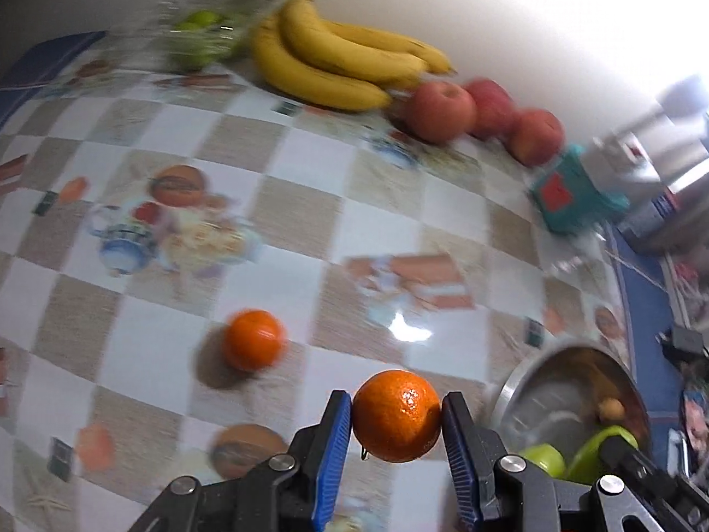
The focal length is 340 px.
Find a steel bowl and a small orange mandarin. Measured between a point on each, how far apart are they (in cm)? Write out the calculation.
Steel bowl: pixel (549, 399), depth ≈ 26.5 cm
Small orange mandarin: pixel (254, 340), depth ≈ 16.8 cm
Difference in the image plane ≈ 22.0 cm
Depth difference = 26.5 - 16.8 = 9.7 cm
Straight-line distance = √(difference in the image plane² + depth difference²) = √(22.0² + 9.7²) = 24.0 cm
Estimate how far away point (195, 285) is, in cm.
19.2
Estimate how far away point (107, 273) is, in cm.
16.8
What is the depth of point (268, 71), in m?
0.26
